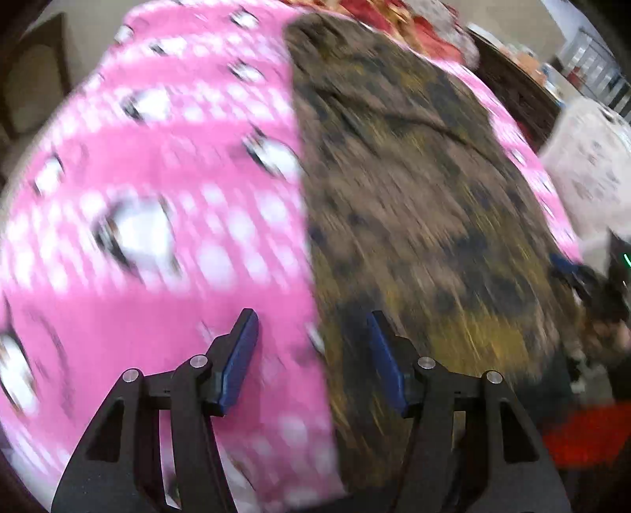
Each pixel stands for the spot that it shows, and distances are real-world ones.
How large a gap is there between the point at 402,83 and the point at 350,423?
1.306 ft

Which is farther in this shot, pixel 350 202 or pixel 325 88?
pixel 325 88

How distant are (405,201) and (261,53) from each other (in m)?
0.265

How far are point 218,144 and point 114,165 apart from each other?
0.277ft

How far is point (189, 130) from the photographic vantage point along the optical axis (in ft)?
0.516

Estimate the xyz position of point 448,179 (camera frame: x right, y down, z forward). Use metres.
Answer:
(0.143, -0.082, 0.219)

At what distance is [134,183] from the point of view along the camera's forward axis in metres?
0.125

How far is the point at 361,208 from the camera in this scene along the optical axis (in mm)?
173

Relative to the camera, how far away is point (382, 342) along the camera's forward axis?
93mm

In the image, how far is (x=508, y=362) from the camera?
138mm

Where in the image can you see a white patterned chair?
[592, 166]

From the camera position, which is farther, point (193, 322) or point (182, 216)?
point (182, 216)

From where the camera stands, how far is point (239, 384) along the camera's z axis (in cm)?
8.0

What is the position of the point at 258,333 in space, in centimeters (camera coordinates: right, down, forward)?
(-2.8, 3.8, 11.6)

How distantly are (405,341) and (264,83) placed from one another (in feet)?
0.879

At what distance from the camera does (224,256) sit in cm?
13.1

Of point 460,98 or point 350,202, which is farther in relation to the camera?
point 460,98

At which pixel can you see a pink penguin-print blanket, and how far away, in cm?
[158,178], 13.4 cm

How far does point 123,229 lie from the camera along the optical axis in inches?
4.38

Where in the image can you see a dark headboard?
(521, 91)
